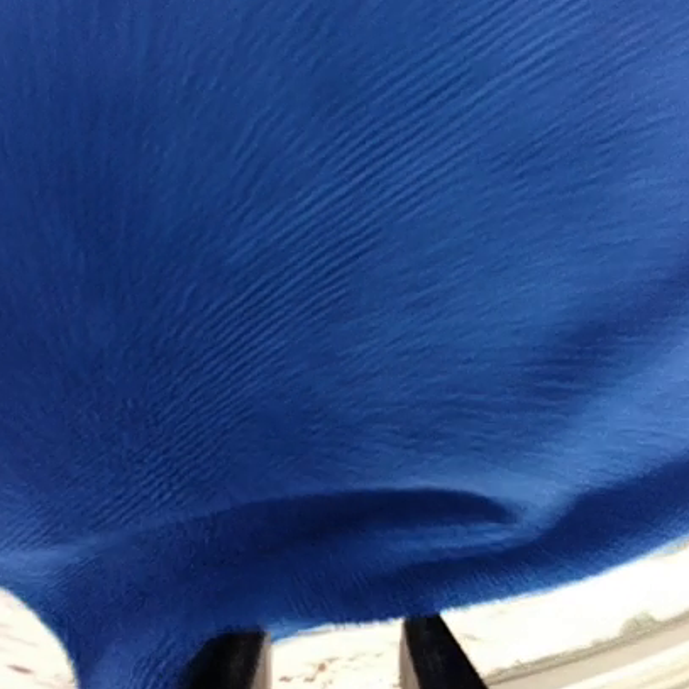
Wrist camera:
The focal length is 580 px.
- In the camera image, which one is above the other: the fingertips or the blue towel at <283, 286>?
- The blue towel at <283, 286>
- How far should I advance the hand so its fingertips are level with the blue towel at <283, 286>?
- Roughly 9 millimeters
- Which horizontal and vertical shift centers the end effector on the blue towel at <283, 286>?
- 7 millimeters to the left, then 61 millimeters up
